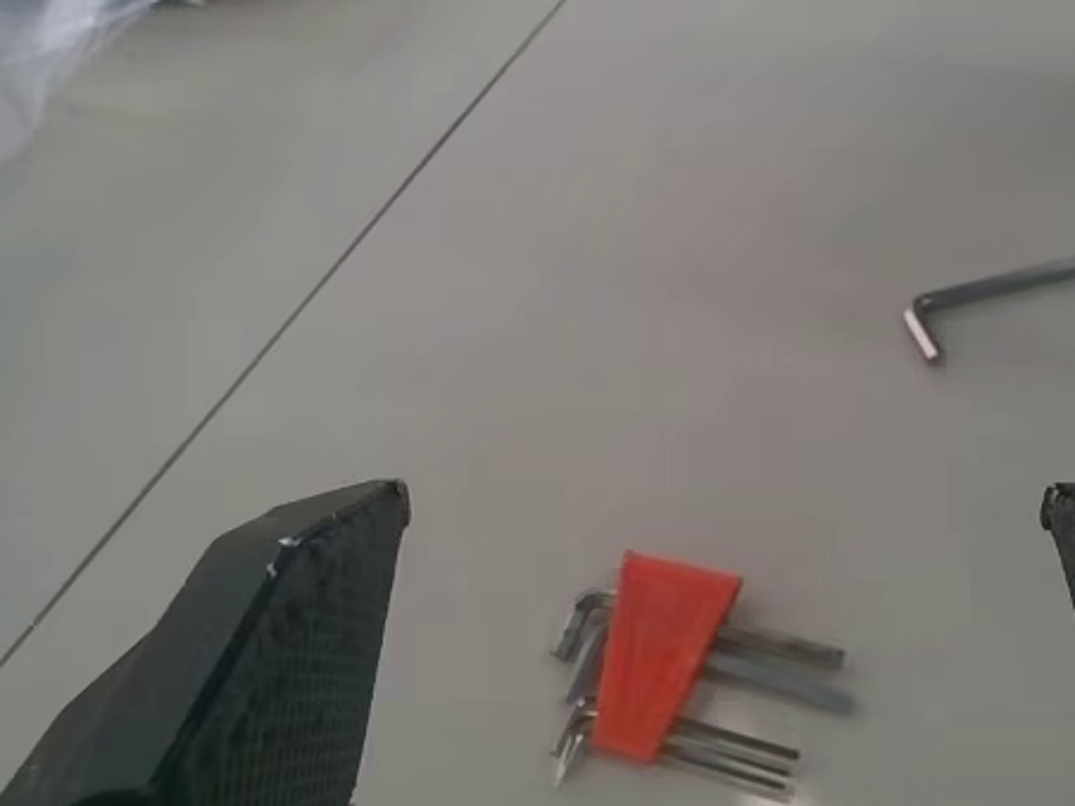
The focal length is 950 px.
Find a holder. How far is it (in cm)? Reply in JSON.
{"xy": [669, 659], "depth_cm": 21.6}
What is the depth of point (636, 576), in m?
0.23
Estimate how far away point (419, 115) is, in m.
0.38
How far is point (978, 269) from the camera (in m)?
0.30
